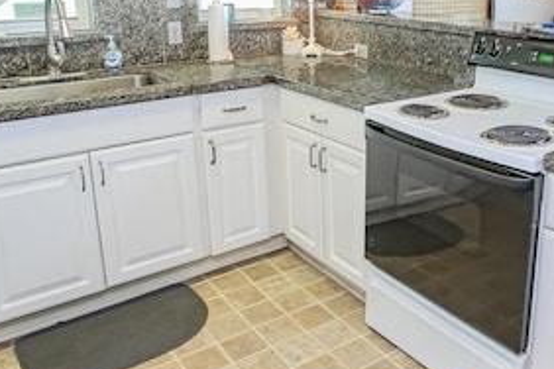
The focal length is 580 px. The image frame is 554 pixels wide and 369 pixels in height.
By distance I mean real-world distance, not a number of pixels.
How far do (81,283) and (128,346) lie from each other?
1.08ft

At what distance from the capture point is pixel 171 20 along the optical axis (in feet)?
10.1

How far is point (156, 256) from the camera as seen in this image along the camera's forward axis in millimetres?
2754

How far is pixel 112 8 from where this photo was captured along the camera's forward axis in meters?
2.94

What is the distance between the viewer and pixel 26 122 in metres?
2.33

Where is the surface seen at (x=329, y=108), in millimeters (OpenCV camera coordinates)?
(220, -313, 2390)

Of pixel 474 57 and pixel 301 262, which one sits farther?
pixel 301 262

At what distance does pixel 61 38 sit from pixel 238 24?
862 mm

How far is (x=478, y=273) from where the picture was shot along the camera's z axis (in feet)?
5.82

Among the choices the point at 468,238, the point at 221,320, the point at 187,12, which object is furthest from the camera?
the point at 187,12

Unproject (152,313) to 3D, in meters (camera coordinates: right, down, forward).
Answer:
(-0.48, 0.52, 2.71)

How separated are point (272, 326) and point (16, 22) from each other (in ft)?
5.73

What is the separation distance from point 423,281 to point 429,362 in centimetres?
33

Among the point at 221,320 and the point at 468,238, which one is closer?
the point at 468,238

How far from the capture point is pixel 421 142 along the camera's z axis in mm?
1856

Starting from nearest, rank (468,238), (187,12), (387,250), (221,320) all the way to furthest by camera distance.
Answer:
(468,238), (387,250), (221,320), (187,12)

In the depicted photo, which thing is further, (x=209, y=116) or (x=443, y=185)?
(x=209, y=116)

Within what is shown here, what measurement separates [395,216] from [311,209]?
2.20ft

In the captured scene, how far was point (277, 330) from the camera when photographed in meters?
2.50

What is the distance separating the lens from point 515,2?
481cm

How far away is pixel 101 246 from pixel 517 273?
169 centimetres

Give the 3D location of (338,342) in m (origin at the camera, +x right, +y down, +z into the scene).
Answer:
(0.26, 0.61, 2.39)

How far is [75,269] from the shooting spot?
260 centimetres
